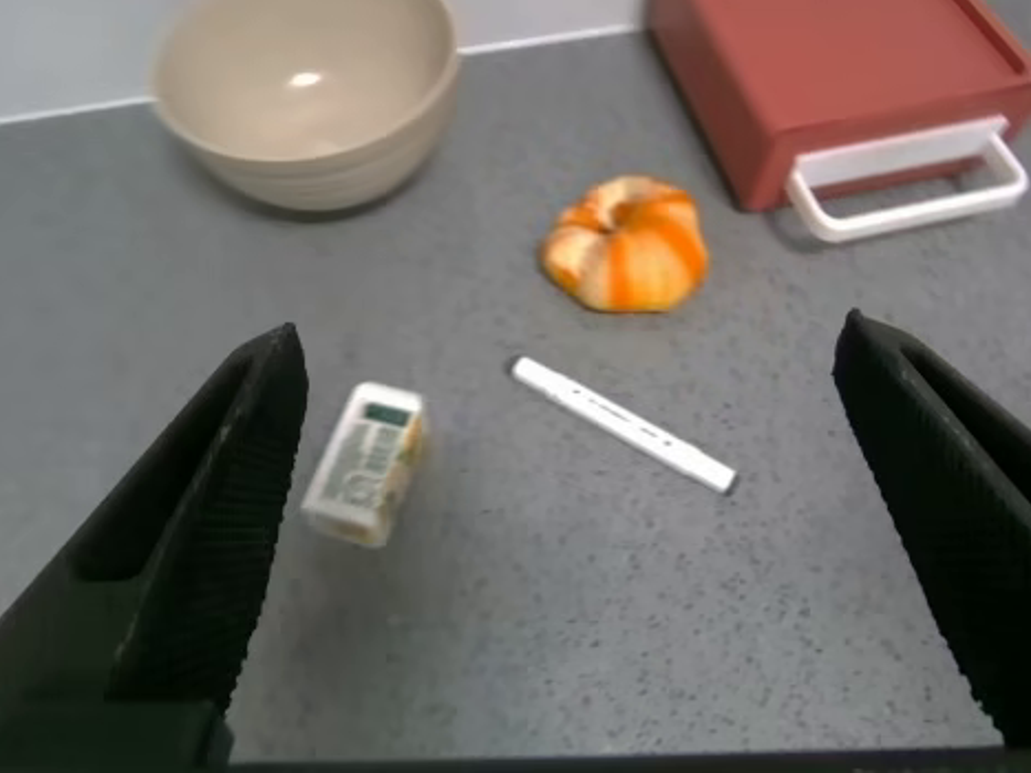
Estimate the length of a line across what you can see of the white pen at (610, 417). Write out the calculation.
Real span ≈ 14.5 cm
Edge pixels: (512, 364), (731, 483)
Apparent span = √((731 − 512)² + (483 − 364)²) = 249 px
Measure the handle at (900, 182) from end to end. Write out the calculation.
Real span ≈ 15.5 cm
Edge pixels: (793, 204), (1016, 159)
Apparent span = √((1016 − 793)² + (204 − 159)²) = 227 px
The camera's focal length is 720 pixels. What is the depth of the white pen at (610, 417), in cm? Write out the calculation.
Distance = focal length × real span / apparent span = 720 × 14.5 / 249 = 41.9 cm
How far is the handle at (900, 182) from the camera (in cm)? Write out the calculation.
Distance = focal length × real span / apparent span = 720 × 15.5 / 227 = 49.2 cm
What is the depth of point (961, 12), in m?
0.50
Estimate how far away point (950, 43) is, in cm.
48.0
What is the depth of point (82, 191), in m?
0.53
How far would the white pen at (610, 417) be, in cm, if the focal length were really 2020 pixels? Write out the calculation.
Distance = focal length × real span / apparent span = 2020 × 14.5 / 249 = 117.6 cm
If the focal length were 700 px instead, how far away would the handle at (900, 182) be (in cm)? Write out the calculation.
Distance = focal length × real span / apparent span = 700 × 15.5 / 227 = 47.8 cm
